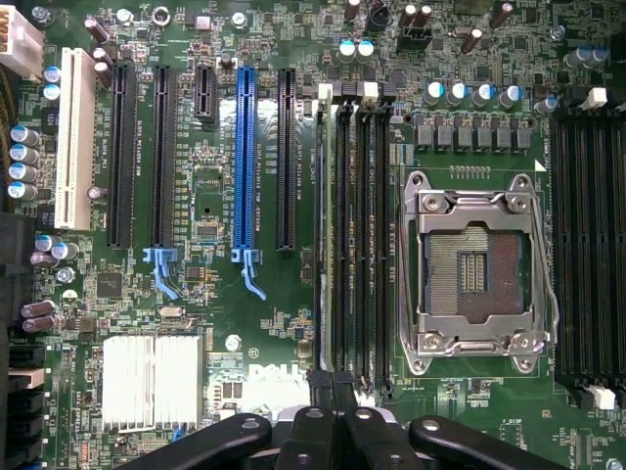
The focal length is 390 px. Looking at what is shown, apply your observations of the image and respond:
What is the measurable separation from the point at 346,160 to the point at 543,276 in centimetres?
12.0

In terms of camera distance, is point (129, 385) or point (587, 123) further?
point (587, 123)

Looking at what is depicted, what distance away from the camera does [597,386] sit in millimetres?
189

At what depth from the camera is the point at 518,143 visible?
0.20 m

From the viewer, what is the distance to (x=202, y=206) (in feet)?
0.64

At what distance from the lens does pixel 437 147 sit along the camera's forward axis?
0.20 meters

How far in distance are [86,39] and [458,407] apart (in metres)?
0.27

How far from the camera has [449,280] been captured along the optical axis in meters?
0.20

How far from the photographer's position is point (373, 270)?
197mm

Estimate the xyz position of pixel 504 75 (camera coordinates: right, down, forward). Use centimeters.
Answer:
(10.4, -8.9, 20.7)

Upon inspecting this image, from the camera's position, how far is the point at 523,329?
195 mm

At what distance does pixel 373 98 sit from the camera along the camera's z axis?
185 millimetres

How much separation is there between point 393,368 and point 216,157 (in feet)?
0.46

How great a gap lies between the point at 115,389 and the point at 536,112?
257 millimetres

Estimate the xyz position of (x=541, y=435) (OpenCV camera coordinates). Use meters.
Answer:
(0.119, 0.102, 0.198)

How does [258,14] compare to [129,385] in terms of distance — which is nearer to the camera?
[129,385]

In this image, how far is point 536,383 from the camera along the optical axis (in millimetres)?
199

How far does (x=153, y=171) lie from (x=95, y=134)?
0.118ft

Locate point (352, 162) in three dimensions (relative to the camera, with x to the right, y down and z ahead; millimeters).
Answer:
(21, -40, 200)

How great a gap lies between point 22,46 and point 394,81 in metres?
0.18
